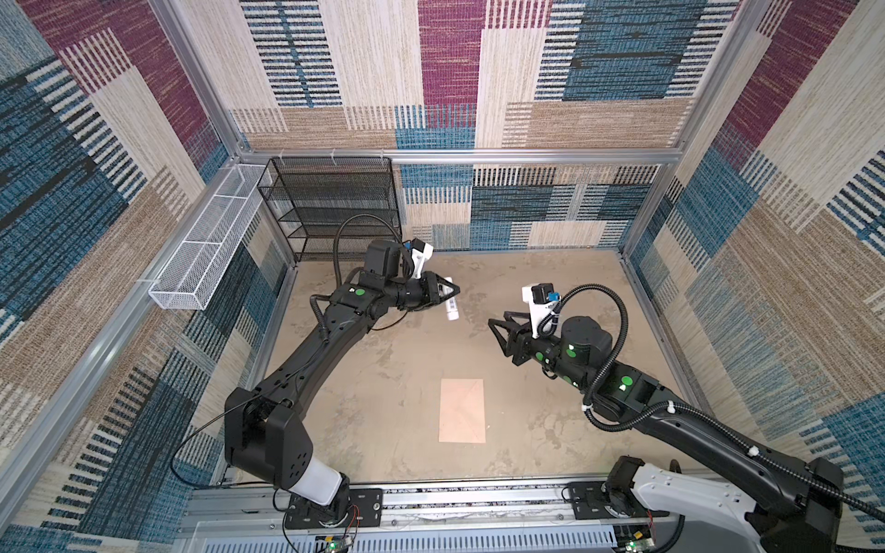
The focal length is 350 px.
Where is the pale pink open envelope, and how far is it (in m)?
(462, 413), 0.882 m
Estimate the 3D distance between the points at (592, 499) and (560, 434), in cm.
14.1
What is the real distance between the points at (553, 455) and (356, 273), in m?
0.616
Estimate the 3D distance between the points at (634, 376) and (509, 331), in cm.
20.4
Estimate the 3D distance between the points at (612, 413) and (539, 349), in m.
0.147
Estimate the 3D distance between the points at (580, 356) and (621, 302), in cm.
11.0
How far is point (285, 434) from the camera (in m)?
0.417
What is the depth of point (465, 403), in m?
0.887
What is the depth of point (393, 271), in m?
0.639
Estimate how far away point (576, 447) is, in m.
0.823
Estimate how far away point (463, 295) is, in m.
1.114
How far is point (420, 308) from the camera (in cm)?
71.7
